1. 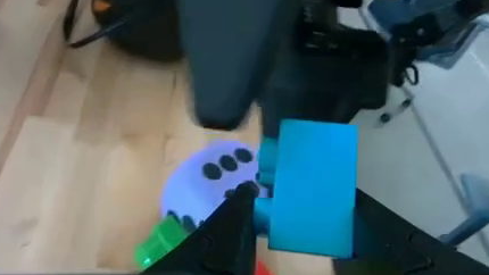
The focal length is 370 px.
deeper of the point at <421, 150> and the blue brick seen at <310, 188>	point at <421, 150>
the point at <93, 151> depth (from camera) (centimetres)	36.2
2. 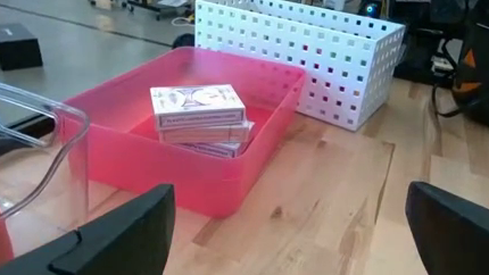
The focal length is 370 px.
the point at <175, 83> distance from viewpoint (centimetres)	53.4
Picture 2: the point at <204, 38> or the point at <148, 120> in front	point at <148, 120>
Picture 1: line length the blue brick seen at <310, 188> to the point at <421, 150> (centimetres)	254.7
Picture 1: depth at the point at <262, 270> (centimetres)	31.4
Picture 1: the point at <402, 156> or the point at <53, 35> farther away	point at <402, 156>
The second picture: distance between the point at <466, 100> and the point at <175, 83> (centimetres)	43.4
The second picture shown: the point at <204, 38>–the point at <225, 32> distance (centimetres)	4.6
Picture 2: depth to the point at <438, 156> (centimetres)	44.3
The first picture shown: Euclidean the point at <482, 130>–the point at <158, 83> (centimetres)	322.6
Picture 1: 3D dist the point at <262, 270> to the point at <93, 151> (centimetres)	19.5
